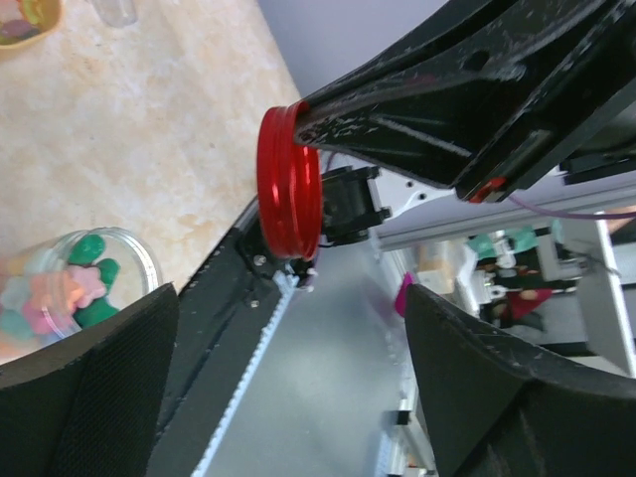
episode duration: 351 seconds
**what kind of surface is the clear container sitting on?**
a light wood-look tabletop

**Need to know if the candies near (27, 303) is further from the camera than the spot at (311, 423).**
no

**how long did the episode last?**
351 seconds

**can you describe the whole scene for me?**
a black robot arm or gripper part with a shiny red ring reaches in from the upper right, and two dark gripper fingers show at the bottom. on the left, a clear round container holding colorful pieces sits on a pale wood-look tabletop. the background on the right is a blurry, cluttered area with shelves and assorted items.

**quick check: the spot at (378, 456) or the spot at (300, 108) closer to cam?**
the spot at (300, 108)

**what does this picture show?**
it's a close-up robot workspace view with black mechanical parts, a red ring, and a clear container of colorful pieces on a table.

